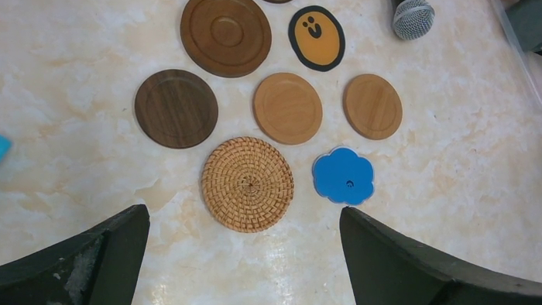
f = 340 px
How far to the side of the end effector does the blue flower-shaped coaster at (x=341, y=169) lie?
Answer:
right: 12.4 cm
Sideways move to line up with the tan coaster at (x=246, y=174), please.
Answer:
right: 0.5 cm
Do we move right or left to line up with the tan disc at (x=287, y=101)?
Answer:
right
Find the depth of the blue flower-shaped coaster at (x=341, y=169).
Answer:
41.7 cm
